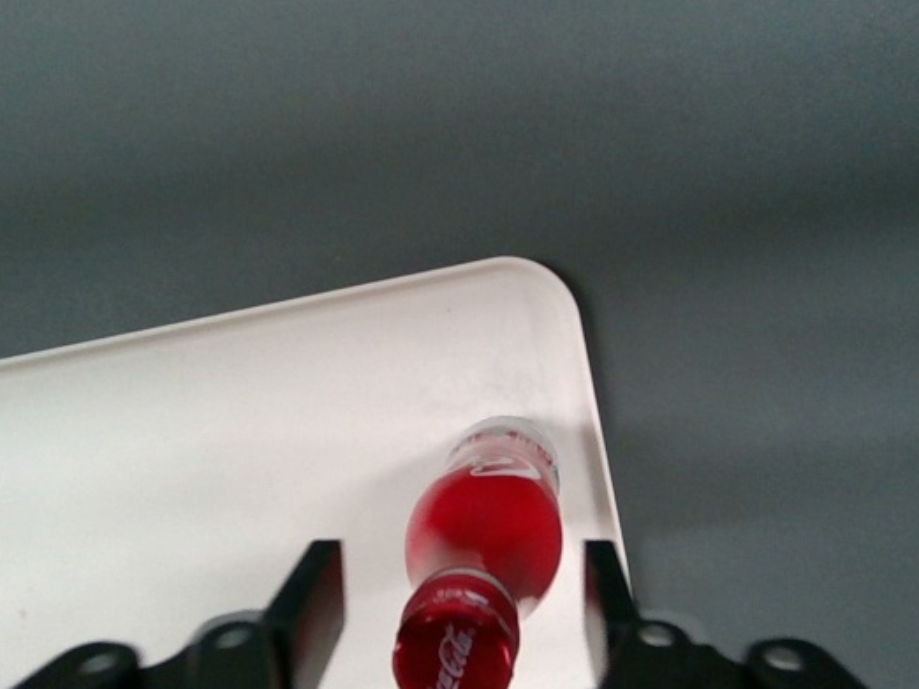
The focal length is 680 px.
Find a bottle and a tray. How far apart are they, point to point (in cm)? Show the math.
Bottle: at (485, 524), depth ≈ 19.8 cm
Tray: at (129, 488), depth ≈ 33.9 cm
Offset in the image plane ≈ 18.3 cm
Depth offset = 33.9 - 19.8 = 14.1 cm
Total distance = √(offset in the image plane² + depth offset²) = √(18.3² + 14.1²) = 23.1 cm
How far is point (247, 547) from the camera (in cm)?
33.8
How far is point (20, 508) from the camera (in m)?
0.343
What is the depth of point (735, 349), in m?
0.323
